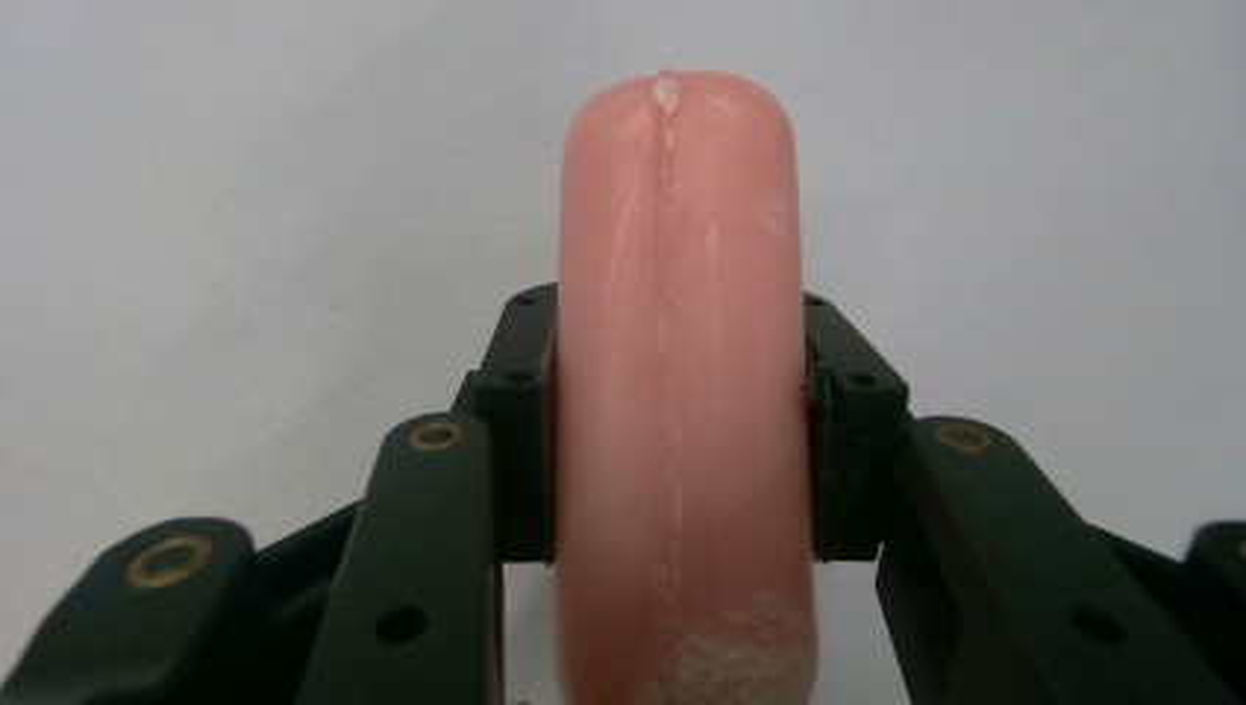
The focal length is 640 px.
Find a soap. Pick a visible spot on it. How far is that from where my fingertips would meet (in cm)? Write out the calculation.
Where the fingertips would meet: at (651, 325), depth: about 10.8 cm
Soap: at (686, 630), depth: about 7.4 cm
Ahead = object depth - fingertip depth = 7.4 - 10.8 = -3.4 cm
Right of the fingertips: about 0.3 cm
Down from the fingertips: about 3.7 cm
Straight-line distance = sqrt(ahead^2 + right^2 + down^2) = sqrt((-3.4)^2 + 0.3^2 + 3.7^2) = 5.0 cm
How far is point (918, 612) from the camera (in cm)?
7.3
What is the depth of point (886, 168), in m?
0.150
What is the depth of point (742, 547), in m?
0.076
